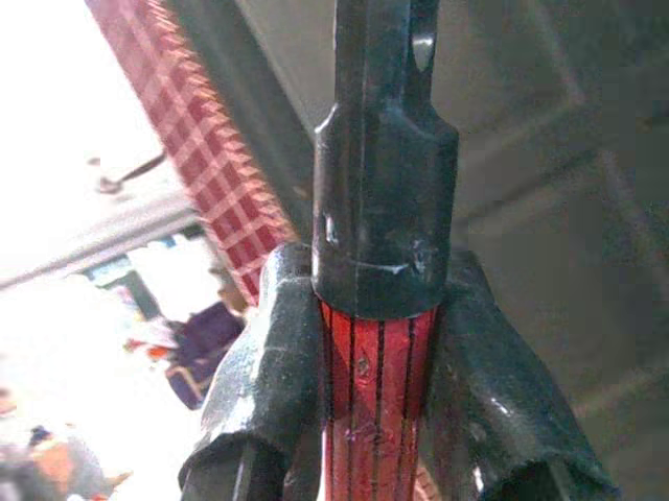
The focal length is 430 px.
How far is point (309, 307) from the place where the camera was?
7.1 cm

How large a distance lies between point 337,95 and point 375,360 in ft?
0.138

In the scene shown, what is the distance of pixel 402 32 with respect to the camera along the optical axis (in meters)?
0.057

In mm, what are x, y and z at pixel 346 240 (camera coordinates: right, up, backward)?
(2, 2, -63)

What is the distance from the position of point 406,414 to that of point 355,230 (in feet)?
0.127

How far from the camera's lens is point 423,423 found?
0.316 feet

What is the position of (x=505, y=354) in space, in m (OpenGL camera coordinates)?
(0.024, -0.015, -0.061)

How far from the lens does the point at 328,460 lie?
3.62 inches

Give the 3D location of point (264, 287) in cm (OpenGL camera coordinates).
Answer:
(-1.3, -0.7, -8.1)

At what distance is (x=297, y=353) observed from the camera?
62 mm

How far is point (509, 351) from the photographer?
62 millimetres

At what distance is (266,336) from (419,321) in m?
0.024

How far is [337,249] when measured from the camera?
65 millimetres

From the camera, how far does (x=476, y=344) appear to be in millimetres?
63

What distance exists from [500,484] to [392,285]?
30 mm

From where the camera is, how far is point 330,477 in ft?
0.309

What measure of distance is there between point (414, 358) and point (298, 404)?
0.89 inches
